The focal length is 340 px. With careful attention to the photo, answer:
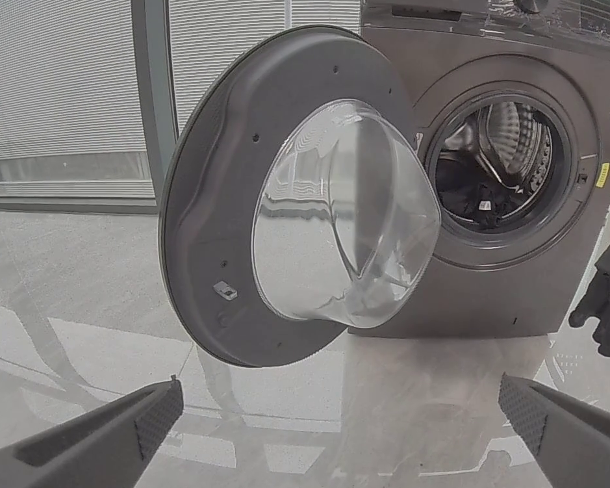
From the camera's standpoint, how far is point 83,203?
5.162ft

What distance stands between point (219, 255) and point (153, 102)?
1186mm

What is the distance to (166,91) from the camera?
1281 millimetres

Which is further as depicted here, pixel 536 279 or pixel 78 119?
pixel 78 119

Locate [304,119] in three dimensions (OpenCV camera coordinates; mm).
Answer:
(-2, -128, 332)

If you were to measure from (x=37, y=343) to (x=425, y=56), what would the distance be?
119.9 cm

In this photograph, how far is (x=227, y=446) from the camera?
24.20 inches

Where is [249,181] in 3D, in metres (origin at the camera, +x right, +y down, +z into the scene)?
(-0.052, -0.057, 0.308)

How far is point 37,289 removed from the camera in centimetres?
103.1

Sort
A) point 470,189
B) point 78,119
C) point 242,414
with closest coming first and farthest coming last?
1. point 242,414
2. point 470,189
3. point 78,119

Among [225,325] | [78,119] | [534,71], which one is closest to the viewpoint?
[225,325]

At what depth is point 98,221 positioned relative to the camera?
1.498m

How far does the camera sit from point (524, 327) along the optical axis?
2.553 feet

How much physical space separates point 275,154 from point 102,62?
4.862ft

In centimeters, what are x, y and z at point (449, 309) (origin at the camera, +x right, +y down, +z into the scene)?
(34.8, 16.5, 77.4)

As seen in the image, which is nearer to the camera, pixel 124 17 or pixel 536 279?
pixel 536 279

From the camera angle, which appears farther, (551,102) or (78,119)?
(78,119)

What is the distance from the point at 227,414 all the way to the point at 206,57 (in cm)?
128.9

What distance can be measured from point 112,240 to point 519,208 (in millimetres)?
1465

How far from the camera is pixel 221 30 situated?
1.190 metres

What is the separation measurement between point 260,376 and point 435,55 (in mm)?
761

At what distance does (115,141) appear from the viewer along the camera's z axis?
1.466m

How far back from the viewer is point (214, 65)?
1.271 metres
